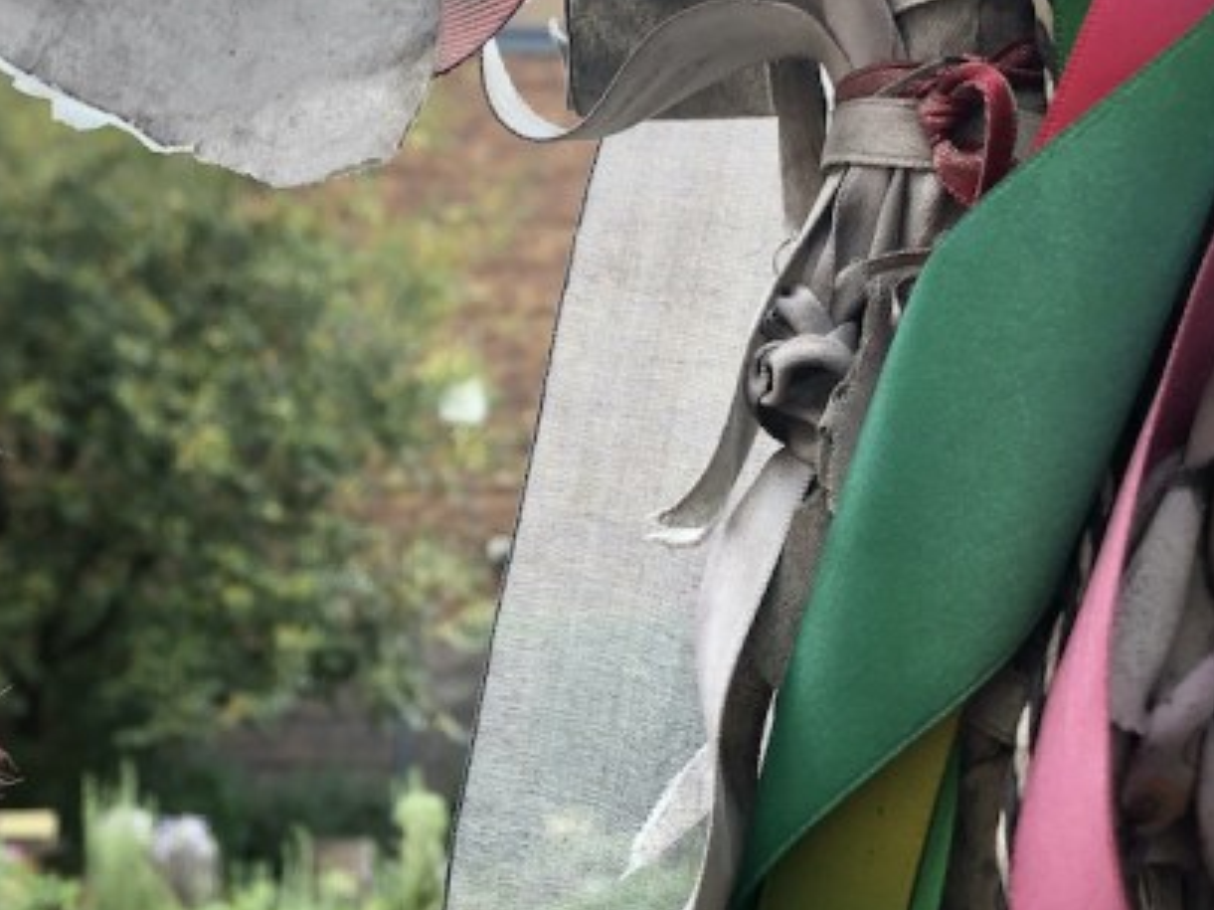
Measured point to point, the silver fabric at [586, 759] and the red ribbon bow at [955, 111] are 16.0 cm apart.
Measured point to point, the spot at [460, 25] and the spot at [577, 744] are 14.3 cm apart.
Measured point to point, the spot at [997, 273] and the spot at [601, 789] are 16.2 cm apart.
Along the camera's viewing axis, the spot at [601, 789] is 75.6 cm out.
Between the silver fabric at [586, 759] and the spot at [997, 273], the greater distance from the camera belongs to the silver fabric at [586, 759].
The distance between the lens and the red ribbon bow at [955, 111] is 66.3 cm.
